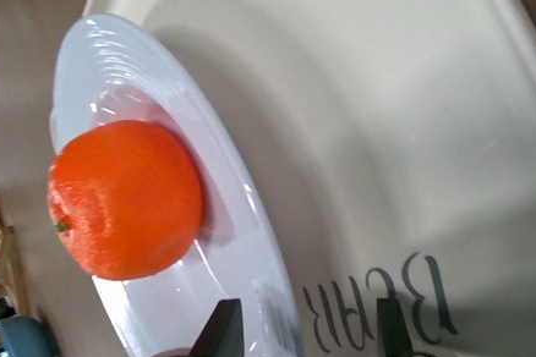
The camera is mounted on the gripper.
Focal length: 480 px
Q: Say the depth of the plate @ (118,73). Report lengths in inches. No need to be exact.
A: 8
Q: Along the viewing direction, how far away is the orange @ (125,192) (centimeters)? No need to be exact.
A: 20
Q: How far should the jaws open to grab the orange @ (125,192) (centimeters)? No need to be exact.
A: 7
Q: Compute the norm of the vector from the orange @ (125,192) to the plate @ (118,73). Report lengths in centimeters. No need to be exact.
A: 5
